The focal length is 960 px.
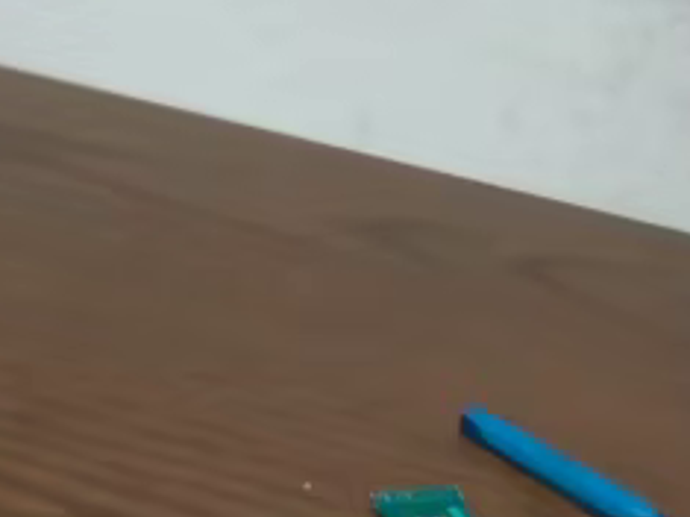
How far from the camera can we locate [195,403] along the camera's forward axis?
382mm

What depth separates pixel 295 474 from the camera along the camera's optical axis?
356mm

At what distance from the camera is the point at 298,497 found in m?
0.34

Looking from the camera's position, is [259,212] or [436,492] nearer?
[436,492]

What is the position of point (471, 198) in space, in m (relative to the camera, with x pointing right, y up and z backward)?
(0.080, 0.037, -0.590)

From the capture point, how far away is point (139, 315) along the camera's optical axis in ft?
1.41

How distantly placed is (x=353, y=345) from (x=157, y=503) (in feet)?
0.42

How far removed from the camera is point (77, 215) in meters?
0.50

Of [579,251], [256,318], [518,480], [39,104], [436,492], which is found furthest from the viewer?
[39,104]

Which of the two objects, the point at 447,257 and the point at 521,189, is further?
the point at 521,189

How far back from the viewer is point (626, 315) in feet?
1.64

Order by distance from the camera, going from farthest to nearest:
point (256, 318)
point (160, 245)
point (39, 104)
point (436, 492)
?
1. point (39, 104)
2. point (160, 245)
3. point (256, 318)
4. point (436, 492)

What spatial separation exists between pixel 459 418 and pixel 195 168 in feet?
0.78

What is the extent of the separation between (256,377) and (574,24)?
29.6 cm

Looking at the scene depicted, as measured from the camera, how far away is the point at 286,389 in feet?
1.31

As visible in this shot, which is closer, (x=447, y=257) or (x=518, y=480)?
(x=518, y=480)

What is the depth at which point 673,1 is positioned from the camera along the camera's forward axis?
540 mm

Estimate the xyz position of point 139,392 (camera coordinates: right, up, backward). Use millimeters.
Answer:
(-78, -53, -384)

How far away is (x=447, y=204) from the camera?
58.1cm

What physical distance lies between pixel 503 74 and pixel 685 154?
12.5 centimetres

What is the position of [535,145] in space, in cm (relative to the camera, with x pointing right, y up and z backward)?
(12.1, 7.1, -59.8)

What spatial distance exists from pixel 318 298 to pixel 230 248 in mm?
57

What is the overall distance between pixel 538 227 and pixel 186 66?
238 millimetres
